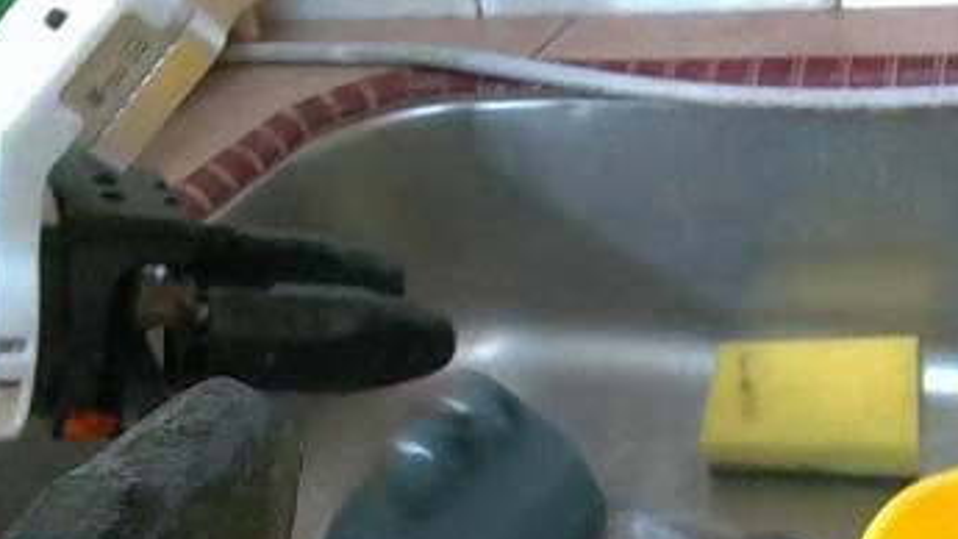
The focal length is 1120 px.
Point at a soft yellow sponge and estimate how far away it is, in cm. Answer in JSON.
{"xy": [820, 404], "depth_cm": 49.9}
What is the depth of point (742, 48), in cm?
50.8
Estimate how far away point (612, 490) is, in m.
0.52
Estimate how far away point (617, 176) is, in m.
0.52
